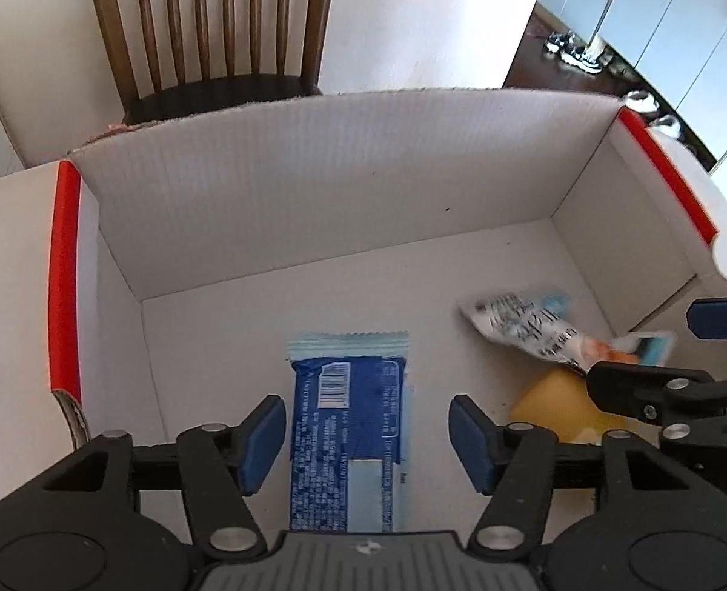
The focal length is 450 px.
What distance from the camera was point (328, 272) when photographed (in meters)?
0.257

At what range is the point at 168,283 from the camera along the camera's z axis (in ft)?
0.745

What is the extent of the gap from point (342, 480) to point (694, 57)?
7.612 feet

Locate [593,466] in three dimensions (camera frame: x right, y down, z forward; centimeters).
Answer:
(5.0, 3.7, 8.5)

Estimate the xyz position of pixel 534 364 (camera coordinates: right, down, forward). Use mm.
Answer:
(98, 40, 246)

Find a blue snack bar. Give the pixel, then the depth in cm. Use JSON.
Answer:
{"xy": [348, 427], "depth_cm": 16.8}

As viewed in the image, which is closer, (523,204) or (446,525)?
(446,525)

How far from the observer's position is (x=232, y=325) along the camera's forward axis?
0.765 feet

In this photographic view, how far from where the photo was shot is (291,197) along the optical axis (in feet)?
0.673

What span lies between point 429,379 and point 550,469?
0.156 meters

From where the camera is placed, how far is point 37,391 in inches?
7.74

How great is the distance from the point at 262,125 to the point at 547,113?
0.467 feet

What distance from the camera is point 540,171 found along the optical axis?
24.8 centimetres

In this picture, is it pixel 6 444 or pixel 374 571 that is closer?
pixel 374 571

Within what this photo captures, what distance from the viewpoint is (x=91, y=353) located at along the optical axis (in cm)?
12.5

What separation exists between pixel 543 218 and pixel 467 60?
975 mm

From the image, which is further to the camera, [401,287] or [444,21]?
[444,21]

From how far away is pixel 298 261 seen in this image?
252 mm
